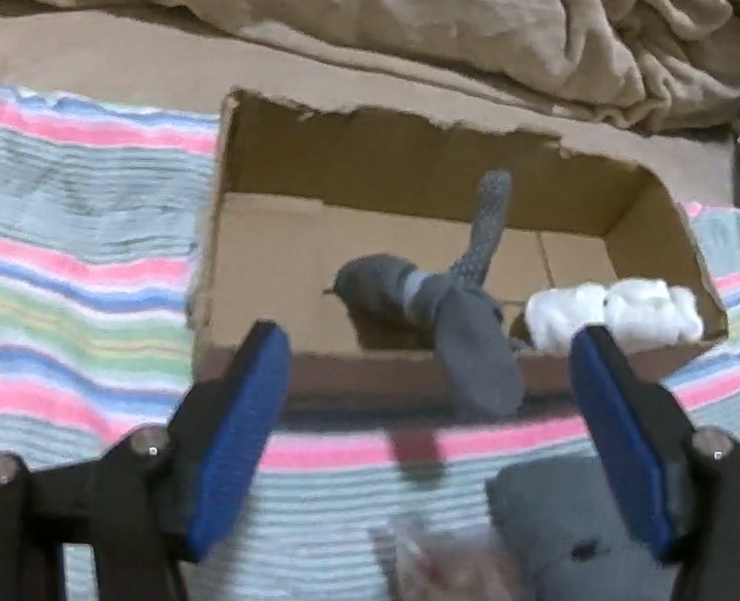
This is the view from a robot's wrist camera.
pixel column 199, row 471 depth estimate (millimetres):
79
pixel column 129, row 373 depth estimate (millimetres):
226
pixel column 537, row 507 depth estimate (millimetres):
200
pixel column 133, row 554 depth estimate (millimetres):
61
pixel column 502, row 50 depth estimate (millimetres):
424
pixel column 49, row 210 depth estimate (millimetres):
262
